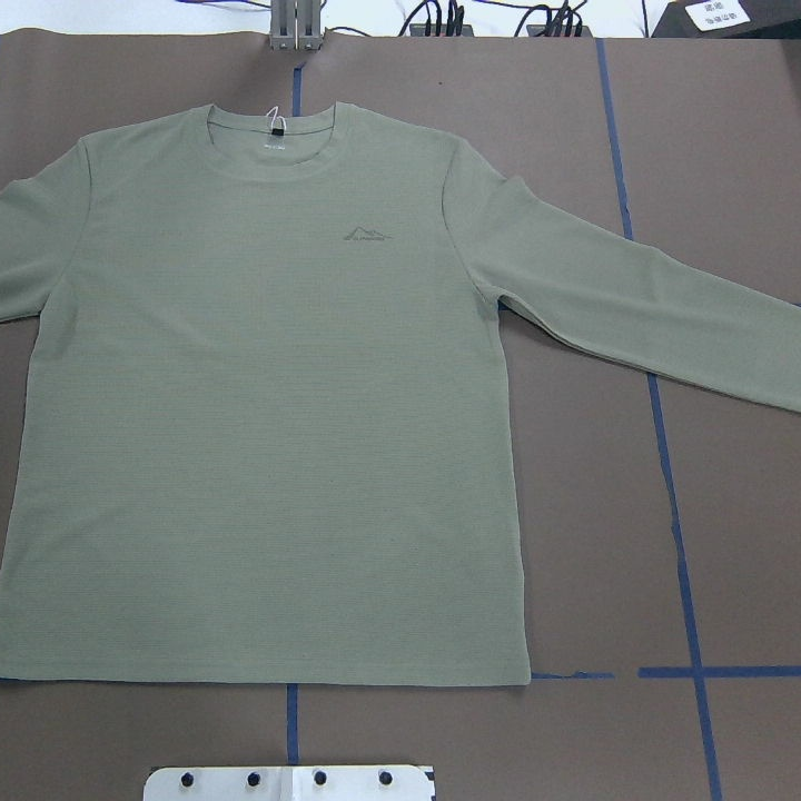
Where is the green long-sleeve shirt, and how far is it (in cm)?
(263, 431), 84.6 cm
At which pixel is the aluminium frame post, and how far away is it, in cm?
(295, 26), 98.6 cm
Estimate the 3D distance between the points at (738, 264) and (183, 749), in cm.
82.2
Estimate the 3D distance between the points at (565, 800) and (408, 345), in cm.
48.1
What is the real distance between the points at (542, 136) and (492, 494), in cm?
47.7
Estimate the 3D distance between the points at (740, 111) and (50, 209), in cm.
88.4
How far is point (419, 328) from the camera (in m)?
0.89
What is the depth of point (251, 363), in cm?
87.1
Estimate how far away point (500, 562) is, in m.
0.79
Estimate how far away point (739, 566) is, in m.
0.80
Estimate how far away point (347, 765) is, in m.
0.72
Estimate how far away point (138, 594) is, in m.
0.78
